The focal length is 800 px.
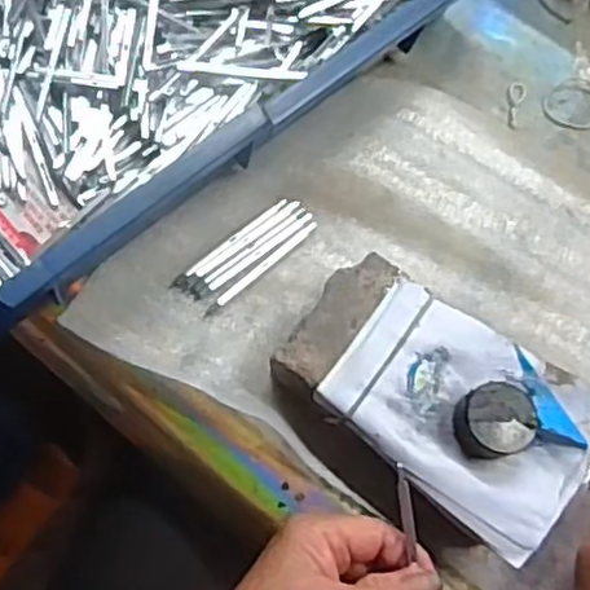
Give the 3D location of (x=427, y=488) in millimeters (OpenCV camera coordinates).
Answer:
(69, 104, 437)

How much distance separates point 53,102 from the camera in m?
0.493

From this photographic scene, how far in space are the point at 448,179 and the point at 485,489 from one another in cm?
19.6

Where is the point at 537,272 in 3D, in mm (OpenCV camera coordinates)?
(147, -14, 512)

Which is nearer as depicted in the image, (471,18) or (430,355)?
(430,355)

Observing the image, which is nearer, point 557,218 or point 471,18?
point 557,218

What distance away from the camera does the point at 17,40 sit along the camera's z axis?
0.501m

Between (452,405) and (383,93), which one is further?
(383,93)

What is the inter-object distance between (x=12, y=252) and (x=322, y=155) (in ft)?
0.670

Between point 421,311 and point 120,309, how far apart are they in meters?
0.175

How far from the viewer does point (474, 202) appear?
520 millimetres

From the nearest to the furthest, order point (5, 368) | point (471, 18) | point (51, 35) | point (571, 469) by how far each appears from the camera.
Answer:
point (571, 469) < point (51, 35) < point (471, 18) < point (5, 368)

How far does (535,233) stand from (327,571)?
10.32 inches

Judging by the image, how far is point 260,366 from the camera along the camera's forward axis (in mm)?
473

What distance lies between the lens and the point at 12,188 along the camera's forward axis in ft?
1.584

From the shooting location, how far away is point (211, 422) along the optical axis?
468mm

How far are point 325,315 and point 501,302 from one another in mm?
121

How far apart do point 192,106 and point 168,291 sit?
12.0cm

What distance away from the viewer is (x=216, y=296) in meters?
0.485

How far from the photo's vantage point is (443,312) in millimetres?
463

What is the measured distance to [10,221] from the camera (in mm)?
476

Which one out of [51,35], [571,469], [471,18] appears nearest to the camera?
[571,469]

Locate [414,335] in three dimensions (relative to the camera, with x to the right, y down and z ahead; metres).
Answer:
(0.065, 0.023, 0.457)
